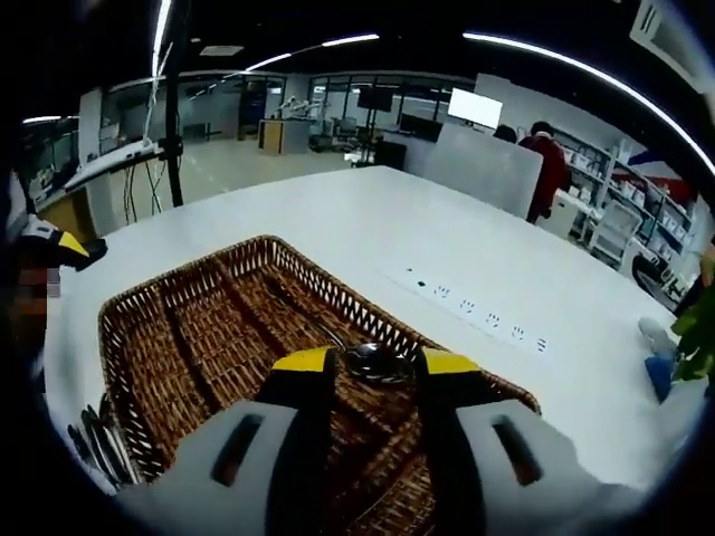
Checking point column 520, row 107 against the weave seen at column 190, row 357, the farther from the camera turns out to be point column 520, row 107.
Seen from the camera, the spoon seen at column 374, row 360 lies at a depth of 0.187 metres.
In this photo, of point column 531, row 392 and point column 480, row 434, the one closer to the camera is point column 480, row 434.
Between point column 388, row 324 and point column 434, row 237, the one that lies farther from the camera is point column 434, row 237.
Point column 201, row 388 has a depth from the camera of 0.141 metres.
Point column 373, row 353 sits 0.192 metres from the camera.
